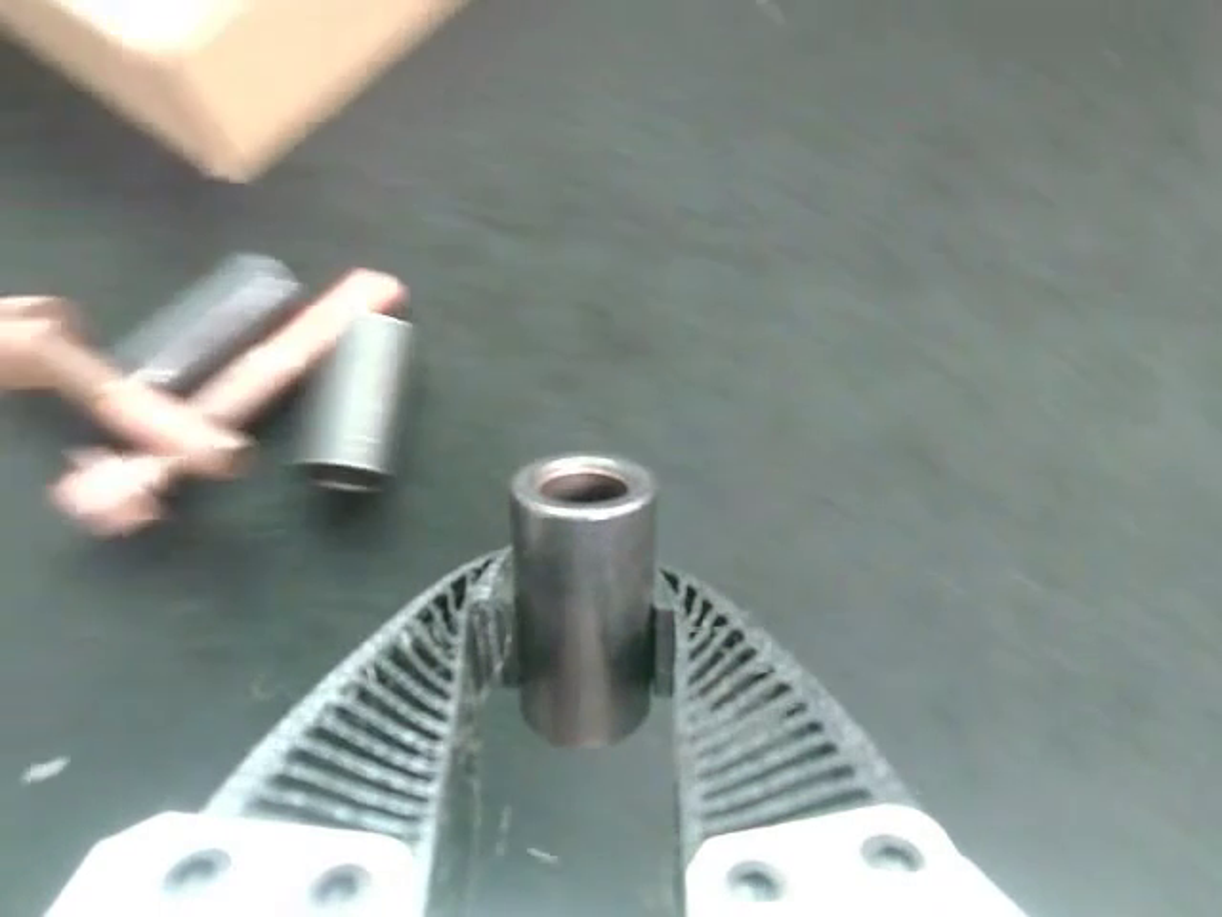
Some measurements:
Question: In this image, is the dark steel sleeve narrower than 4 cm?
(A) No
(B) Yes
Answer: (B)

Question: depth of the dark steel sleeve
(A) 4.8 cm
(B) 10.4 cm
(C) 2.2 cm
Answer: (B)

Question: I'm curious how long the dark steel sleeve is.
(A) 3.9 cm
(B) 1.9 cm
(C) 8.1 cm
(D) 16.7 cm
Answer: (A)

